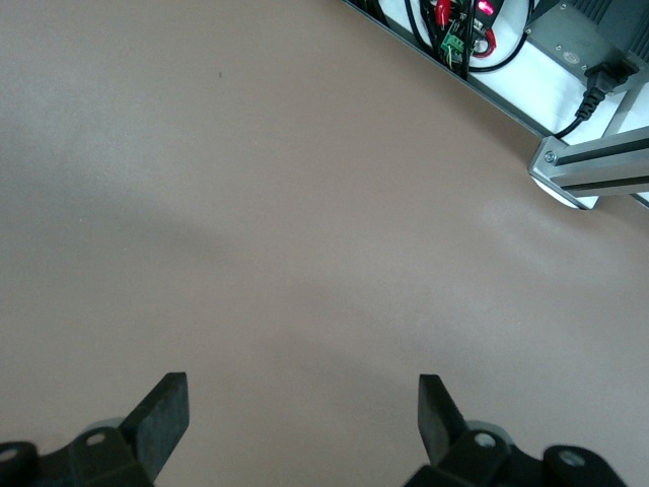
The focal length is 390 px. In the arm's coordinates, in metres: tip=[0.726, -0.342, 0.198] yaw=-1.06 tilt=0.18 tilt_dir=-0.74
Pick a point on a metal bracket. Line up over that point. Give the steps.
Metal bracket: at (593, 167)
Where the gripper would land: (280, 309)
Offset right in the picture ≈ 0.269 m
Offset up in the picture ≈ 0.121 m
Picture right, in the arm's axes = (cos(yaw), sin(yaw)) = (cos(-1.06), sin(-1.06)) = (0.489, -0.872)
Picture up, in the arm's axes = (-sin(yaw), cos(yaw)) = (0.872, 0.489)
Move = offset right × picture right + offset up × picture up = 0.269 × (0.489, -0.872) + 0.121 × (0.872, 0.489) = (0.237, -0.175) m
New position = tip + move = (0.726, -0.342) + (0.237, -0.175) = (0.963, -0.517) m
Length of the move = √(0.237² + (-0.175)²) = 0.295 m
Already lined up (within 0.02 m)? 0.295 ≥ 0.02, so no
